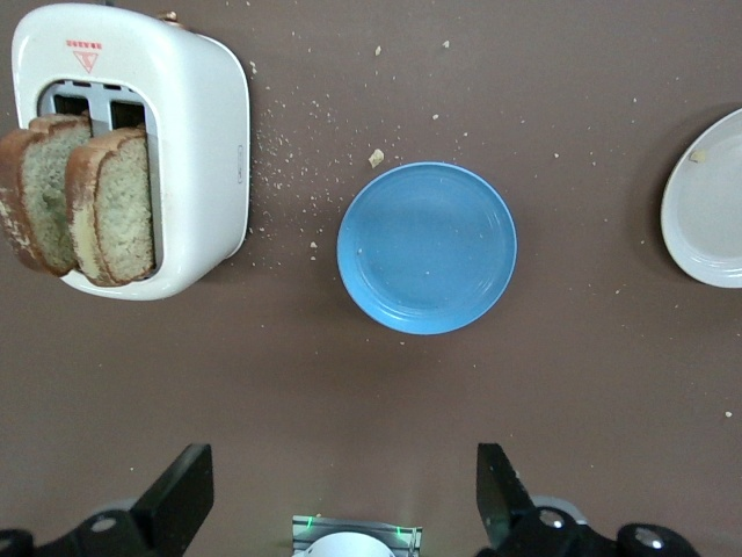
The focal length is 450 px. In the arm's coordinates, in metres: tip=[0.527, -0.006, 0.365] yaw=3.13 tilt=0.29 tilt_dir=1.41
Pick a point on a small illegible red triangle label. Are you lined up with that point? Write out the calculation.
Small illegible red triangle label: at (86, 58)
Going straight down, the gripper lands at: (379, 220)
Gap right in the picture ≈ -0.199 m
Gap up in the picture ≈ 0.154 m
Picture right, in the arm's axes = (cos(yaw), sin(yaw)) = (cos(3.13), sin(3.13)) = (-1.000, 0.012)
Picture up, in the arm's axes = (-sin(yaw), cos(yaw)) = (-0.012, -1.000)
Move = gap right × picture right + gap up × picture up = -0.199 × (-1.000, 0.012) + 0.154 × (-0.012, -1.000) = (0.197, -0.156) m
Goal = tip + move = (0.527, -0.006) + (0.197, -0.156) = (0.724, -0.162) m
Length of the move = √(0.197² + (-0.156)²) = 0.251 m
Lined up (within 0.02 m)? 0.251 ≥ 0.02, so no
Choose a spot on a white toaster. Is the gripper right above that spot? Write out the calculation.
White toaster: at (132, 69)
Going straight down, the gripper lands at: (379, 220)
Gap right in the picture ≈ -0.168 m
Gap up in the picture ≈ 0.147 m
Picture right, in the arm's axes = (cos(yaw), sin(yaw)) = (cos(3.13), sin(3.13)) = (-1.000, 0.012)
Picture up, in the arm's axes = (-sin(yaw), cos(yaw)) = (-0.012, -1.000)
Move = gap right × picture right + gap up × picture up = -0.168 × (-1.000, 0.012) + 0.147 × (-0.012, -1.000) = (0.166, -0.149) m
Goal = tip + move = (0.527, -0.006) + (0.166, -0.149) = (0.693, -0.155) m
Length of the move = √(0.166² + (-0.149)²) = 0.223 m
Lined up (within 0.02 m)? 0.223 ≥ 0.02, so no
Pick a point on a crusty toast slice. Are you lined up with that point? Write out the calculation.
Crusty toast slice: at (35, 153)
Going straight down, the gripper lands at: (379, 220)
Gap right in the picture ≈ -0.214 m
Gap up in the picture ≈ 0.095 m
Picture right, in the arm's axes = (cos(yaw), sin(yaw)) = (cos(3.13), sin(3.13)) = (-1.000, 0.012)
Picture up, in the arm's axes = (-sin(yaw), cos(yaw)) = (-0.012, -1.000)
Move = gap right × picture right + gap up × picture up = -0.214 × (-1.000, 0.012) + 0.095 × (-0.012, -1.000) = (0.213, -0.098) m
Goal = tip + move = (0.527, -0.006) + (0.213, -0.098) = (0.740, -0.104) m
Length of the move = √(0.213² + (-0.098)²) = 0.234 m
Lined up (within 0.02 m)? 0.234 ≥ 0.02, so no
